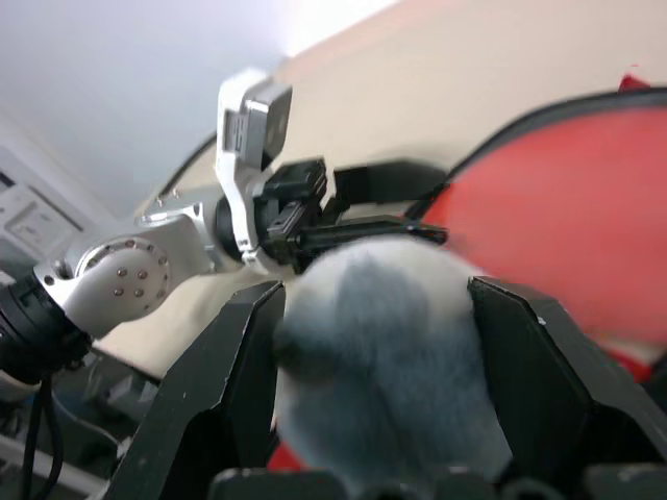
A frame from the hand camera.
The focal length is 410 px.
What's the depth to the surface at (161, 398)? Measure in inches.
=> 2.5 inches
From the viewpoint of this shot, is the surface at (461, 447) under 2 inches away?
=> no
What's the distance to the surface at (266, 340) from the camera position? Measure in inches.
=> 3.3 inches
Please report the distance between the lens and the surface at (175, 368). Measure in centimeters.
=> 6.8 centimeters
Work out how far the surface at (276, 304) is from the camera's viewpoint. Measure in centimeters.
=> 9.3 centimeters
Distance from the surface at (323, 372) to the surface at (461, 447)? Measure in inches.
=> 1.3 inches
